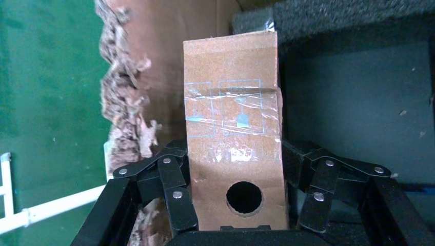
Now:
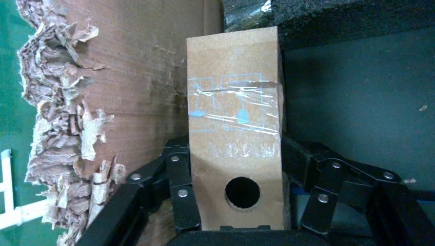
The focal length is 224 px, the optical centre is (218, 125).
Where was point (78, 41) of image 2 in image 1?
[137, 70]
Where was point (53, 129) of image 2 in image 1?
[123, 135]
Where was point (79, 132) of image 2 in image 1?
[137, 138]
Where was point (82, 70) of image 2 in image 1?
[137, 91]
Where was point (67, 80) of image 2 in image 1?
[131, 100]
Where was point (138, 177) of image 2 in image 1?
on the gripper
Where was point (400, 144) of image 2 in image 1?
[384, 144]
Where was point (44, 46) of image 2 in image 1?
[118, 76]
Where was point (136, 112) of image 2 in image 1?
[171, 121]
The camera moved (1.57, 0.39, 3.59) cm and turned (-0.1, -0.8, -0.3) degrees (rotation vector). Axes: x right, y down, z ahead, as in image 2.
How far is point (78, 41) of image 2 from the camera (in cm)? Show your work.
In image 1: (137, 70)
Lens distortion: small
Corrected for the turn = (137, 70) rotated by (0.1, 0.8, 0.3) degrees = (141, 69)
Shift in x = 141 - 78 = 63 px
Pixels from centre = 141 - 218 = -77 px
Depth = (focal length × move right - pixels from centre × move ahead) / shift = (224 × 1.57 - (-77) × 3.59) / 63 = (351.68 - (-276.43)) / 63 = 628.11 / 63 = 10.0 cm
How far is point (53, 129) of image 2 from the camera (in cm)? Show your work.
In image 1: (123, 135)
Lens distortion: small
Corrected for the turn = (123, 135) rotated by (0.1, 0.8, 0.3) degrees = (127, 134)
Shift in x = 127 - 53 = 74 px
Pixels from centre = 127 - 218 = -91 px
Depth = (focal length × move right - pixels from centre × move ahead) / shift = (224 × 1.57 - (-91) × 3.59) / 74 = (351.68 - (-326.69)) / 74 = 678.37 / 74 = 9.2 cm
